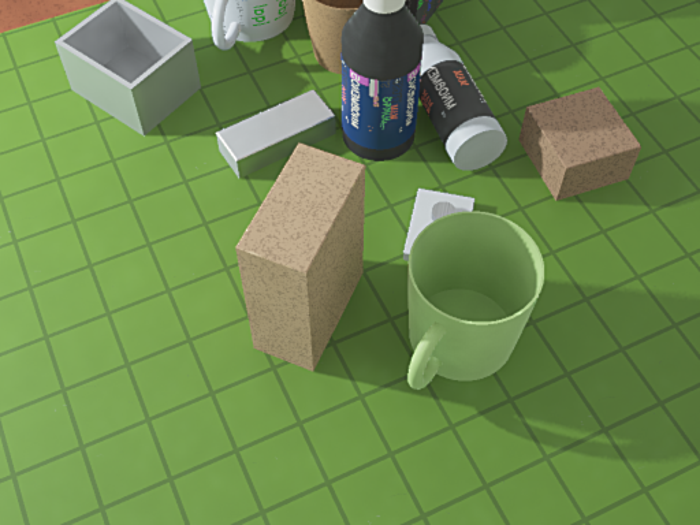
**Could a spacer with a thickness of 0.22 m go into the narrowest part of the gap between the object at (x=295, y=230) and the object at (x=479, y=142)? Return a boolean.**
False

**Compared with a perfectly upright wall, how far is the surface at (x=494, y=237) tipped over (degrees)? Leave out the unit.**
3

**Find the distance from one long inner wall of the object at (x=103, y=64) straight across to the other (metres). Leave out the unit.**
0.06

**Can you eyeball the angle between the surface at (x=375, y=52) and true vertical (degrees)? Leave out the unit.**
30

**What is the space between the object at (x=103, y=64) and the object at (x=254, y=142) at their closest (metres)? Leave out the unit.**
0.06

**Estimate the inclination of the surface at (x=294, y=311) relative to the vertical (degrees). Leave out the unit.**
0

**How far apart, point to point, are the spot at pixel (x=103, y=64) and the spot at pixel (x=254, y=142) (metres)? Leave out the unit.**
0.18

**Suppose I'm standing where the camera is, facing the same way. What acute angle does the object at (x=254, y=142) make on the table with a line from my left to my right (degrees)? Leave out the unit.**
32

